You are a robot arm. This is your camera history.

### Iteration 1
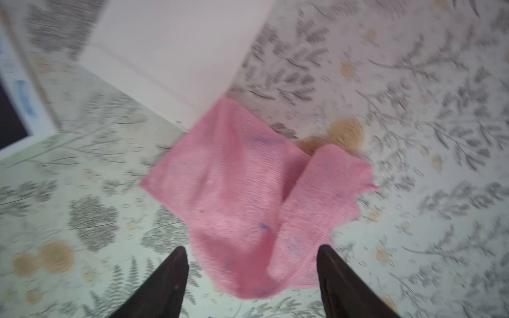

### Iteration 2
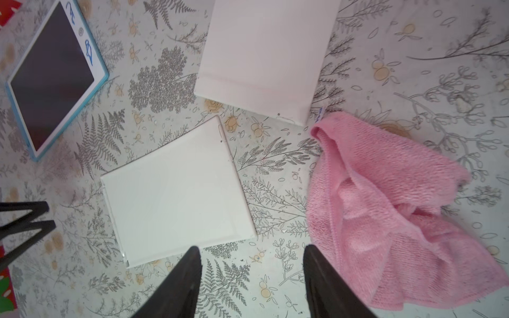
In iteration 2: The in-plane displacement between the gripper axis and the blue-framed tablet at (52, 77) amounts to 32.5 cm to the left and 6.7 cm up.
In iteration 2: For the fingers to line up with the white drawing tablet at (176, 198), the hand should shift 10.6 cm to the left.
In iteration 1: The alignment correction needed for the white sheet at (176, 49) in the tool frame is 8.6 cm to the left and 10.0 cm up.
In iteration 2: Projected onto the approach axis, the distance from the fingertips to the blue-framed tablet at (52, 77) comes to 24.6 cm.
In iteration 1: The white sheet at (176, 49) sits 19.8 cm from the camera.
